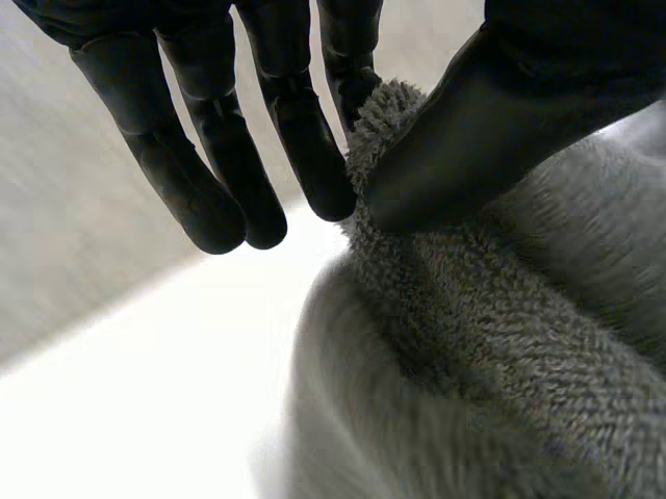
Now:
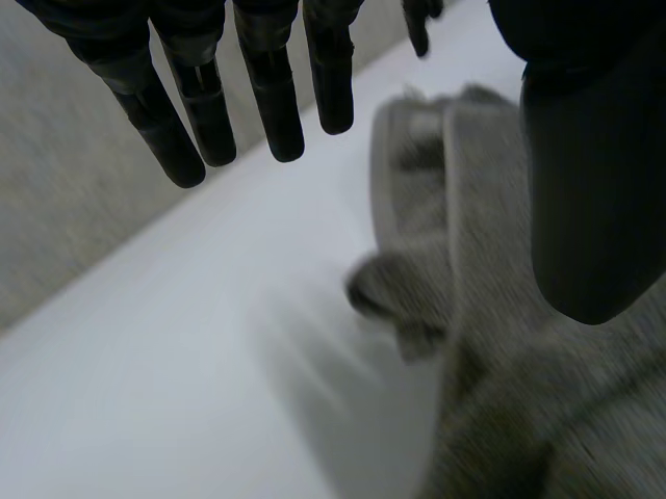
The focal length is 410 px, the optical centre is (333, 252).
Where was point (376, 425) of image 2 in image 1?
out of view
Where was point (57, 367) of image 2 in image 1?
out of view
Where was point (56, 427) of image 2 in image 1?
out of view
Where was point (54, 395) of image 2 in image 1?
out of view
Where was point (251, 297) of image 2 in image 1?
[250, 437]
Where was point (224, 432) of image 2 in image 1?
out of view
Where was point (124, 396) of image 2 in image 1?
out of view
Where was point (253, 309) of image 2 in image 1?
[251, 456]
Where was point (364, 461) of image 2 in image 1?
out of view
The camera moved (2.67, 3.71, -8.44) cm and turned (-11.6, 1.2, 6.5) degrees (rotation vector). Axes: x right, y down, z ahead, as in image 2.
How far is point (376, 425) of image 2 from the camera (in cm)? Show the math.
Match in image 1: out of view, so can't triangulate
Estimated depth ≈ 27.6 cm
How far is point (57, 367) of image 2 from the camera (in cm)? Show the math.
Match in image 1: out of view, so can't triangulate
Estimated depth ≈ 47.6 cm
